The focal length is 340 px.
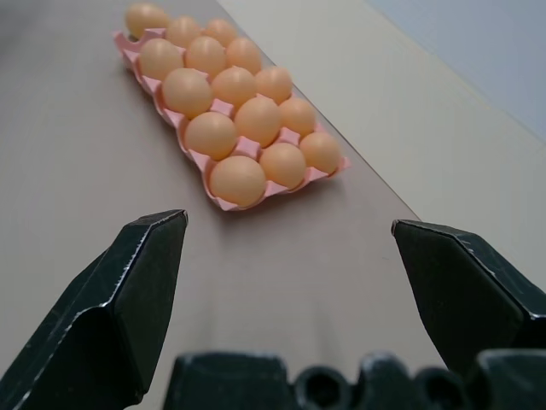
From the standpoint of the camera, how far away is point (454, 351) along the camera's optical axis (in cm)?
7.3

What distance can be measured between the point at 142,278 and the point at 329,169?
9.59 inches

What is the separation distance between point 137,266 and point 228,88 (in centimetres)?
26.1

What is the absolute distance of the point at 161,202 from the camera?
0.268 meters

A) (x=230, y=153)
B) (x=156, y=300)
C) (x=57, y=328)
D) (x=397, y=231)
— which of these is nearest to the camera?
(x=57, y=328)

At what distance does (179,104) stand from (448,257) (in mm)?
250

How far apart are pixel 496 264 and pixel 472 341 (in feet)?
0.054

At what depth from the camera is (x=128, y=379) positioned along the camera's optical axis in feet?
0.210

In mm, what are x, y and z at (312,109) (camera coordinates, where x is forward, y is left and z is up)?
(307, -40, 86)

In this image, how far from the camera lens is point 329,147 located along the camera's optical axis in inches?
11.28

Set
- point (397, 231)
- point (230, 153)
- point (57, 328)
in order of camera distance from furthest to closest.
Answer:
point (230, 153) → point (397, 231) → point (57, 328)

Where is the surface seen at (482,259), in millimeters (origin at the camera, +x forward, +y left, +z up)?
(67, -43, -11)

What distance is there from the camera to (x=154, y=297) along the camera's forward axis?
0.072m

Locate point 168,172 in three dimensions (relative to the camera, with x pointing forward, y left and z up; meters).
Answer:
(0.293, 0.087, 0.028)

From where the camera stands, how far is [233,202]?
24.1 cm

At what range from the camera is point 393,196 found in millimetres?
342

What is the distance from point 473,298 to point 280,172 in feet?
0.665

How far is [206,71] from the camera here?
0.318 m

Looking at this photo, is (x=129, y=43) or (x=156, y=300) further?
(x=129, y=43)

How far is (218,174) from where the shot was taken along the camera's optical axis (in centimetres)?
24.7

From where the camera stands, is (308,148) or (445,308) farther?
(308,148)

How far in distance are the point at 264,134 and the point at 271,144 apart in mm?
12

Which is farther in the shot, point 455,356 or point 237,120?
point 237,120
